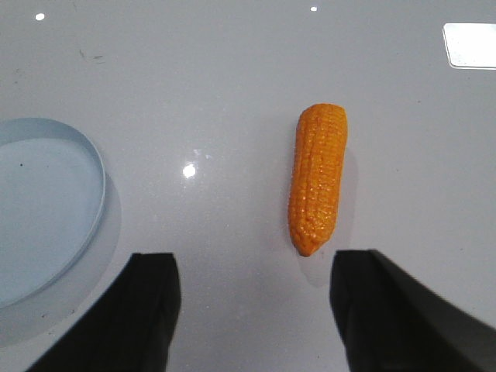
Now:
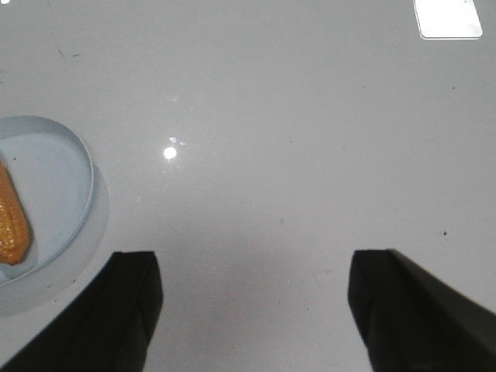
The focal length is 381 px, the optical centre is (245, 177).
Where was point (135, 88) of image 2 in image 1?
[159, 94]
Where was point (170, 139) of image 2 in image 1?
[195, 150]
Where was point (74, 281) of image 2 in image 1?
[73, 312]
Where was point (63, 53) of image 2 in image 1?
[85, 54]
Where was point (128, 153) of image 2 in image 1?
[146, 164]
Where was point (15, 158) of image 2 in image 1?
[21, 164]
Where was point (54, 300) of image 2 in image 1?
[49, 333]
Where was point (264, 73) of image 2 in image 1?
[304, 81]
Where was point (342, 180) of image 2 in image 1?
[396, 208]
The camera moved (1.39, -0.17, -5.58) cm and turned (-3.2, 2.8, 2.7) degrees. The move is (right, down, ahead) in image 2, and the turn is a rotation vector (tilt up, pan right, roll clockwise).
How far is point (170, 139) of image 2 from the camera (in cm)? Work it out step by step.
Same point in image 1: (195, 150)
Lens distortion: small
Without the rotation = (195, 150) rotated by (3.2, -2.8, -2.7) degrees = (174, 131)
Parallax in y = 131 - 139 = -8 px, too small to triangulate
Estimated depth ~ 41.7 cm
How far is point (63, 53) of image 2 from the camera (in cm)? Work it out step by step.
Same point in image 1: (85, 54)
Lens distortion: small
Without the rotation = (85, 54) rotated by (3.2, -2.8, -2.7) degrees = (53, 35)
Parallax in y = 35 - 53 = -18 px
Pixels from centre = 35 - 177 = -142 px
Depth = (focal length * move down - pixels from centre * move ahead) / parallax = (381 * (-0.17) - (-142) * (-5.58)) / (-18) = (-64.77 - 792.36) / (-18) = -857.13 / (-18) = 47.6 cm
